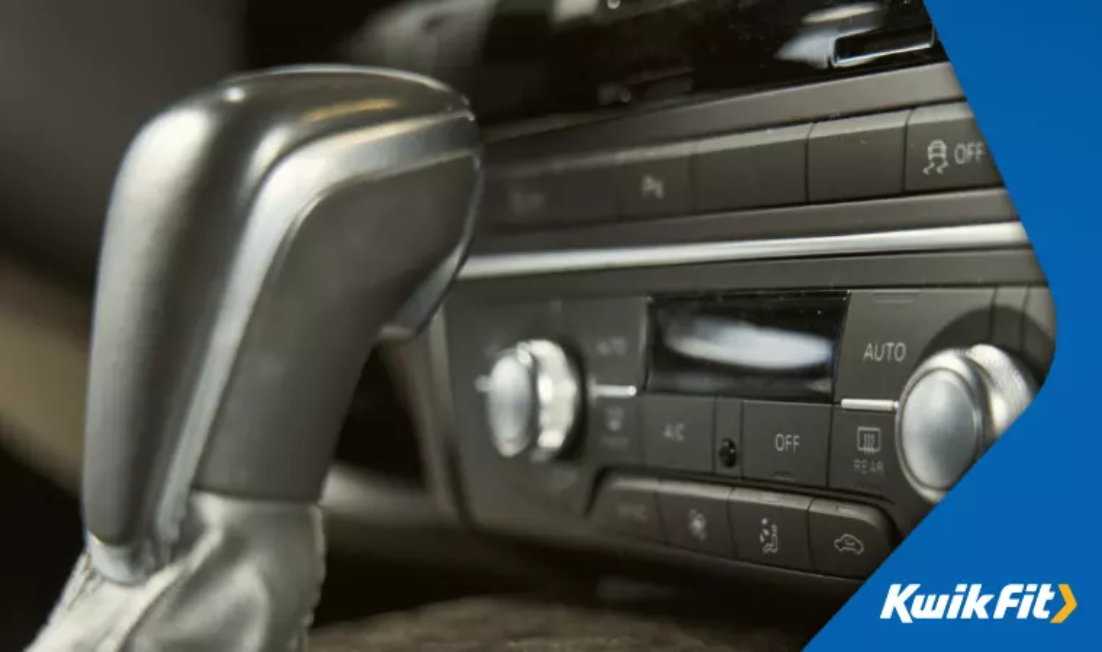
Figure out the length of the rotary temperature dial near (957, 413). Give it in m. Tell me briefly.
around 0.036 m
Distance between the rotary temperature dial near (957, 413) and the button row near (754, 168) please
Give it in m. Tell me briefly.
~0.094 m
Q: distance between the silver trim strip near (751, 248) and the buttons with icons near (747, 525)? Give it in m. Tell me briefly.
Straight line: 0.074 m.
Need depth of the button row near (754, 168) from the camera. Give it in m. Answer in a sentence.
I'd estimate 0.466 m.
